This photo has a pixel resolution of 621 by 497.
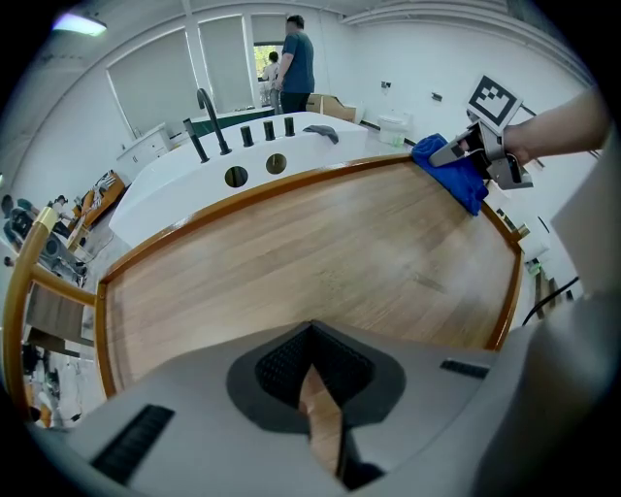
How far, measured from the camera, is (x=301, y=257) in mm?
134

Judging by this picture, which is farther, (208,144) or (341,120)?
(341,120)

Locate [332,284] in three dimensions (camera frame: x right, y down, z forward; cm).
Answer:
(2.0, 3.0, 12.2)

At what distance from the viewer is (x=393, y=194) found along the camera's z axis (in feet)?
0.588

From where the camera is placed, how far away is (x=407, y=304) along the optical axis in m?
0.113

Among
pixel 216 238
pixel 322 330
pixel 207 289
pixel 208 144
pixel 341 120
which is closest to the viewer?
pixel 322 330

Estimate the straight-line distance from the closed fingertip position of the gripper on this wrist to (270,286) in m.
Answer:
0.048

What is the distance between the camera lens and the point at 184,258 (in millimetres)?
129

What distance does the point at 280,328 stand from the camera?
11.2 cm

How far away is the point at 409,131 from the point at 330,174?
3.425 metres

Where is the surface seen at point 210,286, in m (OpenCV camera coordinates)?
(-0.091, 0.034, 0.118)

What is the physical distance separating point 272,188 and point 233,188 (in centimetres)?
61.6

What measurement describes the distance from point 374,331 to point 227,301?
0.124 meters

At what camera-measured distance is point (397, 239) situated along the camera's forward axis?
0.475 ft

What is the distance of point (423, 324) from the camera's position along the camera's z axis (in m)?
0.103

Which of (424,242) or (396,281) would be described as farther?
(424,242)

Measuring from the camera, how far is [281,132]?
0.616m

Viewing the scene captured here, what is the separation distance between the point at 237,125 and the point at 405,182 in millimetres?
1249

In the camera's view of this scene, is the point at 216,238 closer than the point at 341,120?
Yes

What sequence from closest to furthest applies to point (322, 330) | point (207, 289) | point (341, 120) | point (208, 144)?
1. point (322, 330)
2. point (207, 289)
3. point (208, 144)
4. point (341, 120)

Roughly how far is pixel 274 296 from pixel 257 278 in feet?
0.073

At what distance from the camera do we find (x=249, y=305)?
11.2cm

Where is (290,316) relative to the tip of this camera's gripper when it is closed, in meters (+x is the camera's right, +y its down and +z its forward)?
(-0.022, -0.001, -0.001)

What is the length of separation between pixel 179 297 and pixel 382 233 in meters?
0.217

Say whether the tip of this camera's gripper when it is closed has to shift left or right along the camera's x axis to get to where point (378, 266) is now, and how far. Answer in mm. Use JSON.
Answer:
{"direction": "right", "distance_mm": 58}

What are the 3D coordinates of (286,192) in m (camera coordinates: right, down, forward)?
(-0.028, -0.071, 0.173)
